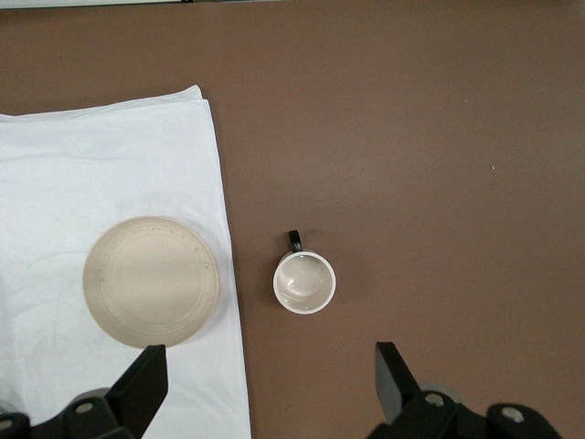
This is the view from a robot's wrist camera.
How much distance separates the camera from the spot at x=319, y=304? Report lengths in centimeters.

About 55 centimeters.

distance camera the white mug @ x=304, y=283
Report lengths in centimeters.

Its depth is about 61 centimeters.

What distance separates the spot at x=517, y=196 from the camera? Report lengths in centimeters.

About 63 centimeters from the camera.

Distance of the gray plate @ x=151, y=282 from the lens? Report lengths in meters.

0.60 meters from the camera.

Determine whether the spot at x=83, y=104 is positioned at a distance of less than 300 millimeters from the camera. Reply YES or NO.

NO.

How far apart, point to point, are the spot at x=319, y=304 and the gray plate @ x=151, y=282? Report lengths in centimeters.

~29 centimeters

